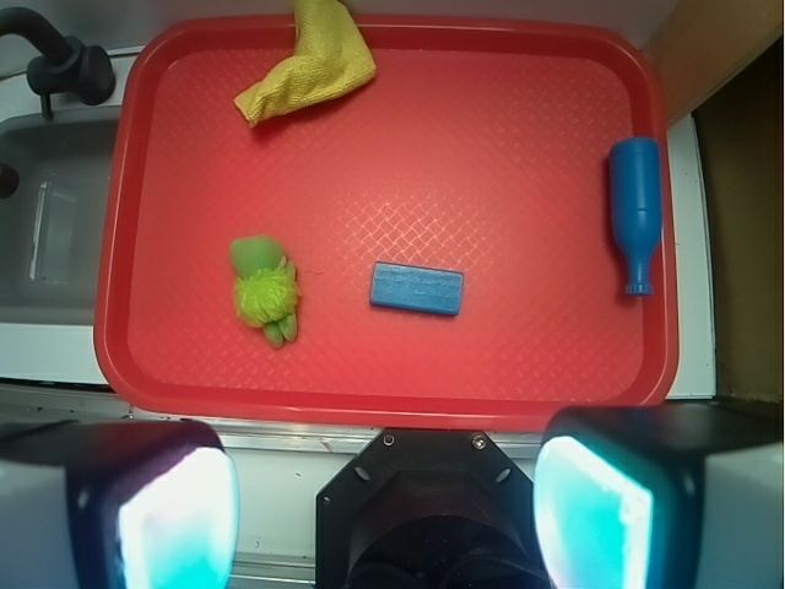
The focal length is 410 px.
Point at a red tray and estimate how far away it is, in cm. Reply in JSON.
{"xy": [515, 136], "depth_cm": 31.3}
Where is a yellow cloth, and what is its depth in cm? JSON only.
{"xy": [308, 64], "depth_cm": 29.6}
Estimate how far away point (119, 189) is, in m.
0.30
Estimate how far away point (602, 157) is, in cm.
31.0
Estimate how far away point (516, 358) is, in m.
0.30
